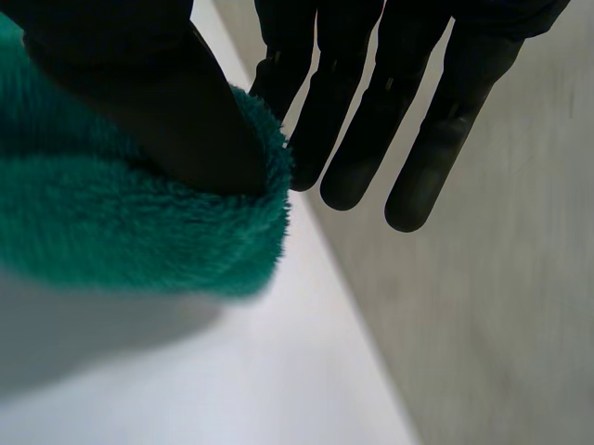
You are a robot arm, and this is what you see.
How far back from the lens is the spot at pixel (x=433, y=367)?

About 58.6 cm.

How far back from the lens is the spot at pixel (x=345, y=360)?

About 42.7 cm.

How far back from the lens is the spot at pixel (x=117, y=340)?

About 20.1 cm.

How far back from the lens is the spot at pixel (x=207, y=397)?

About 23.2 cm.

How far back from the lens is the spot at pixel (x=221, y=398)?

About 24.1 cm.

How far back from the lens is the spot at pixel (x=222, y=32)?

About 66.0 cm.

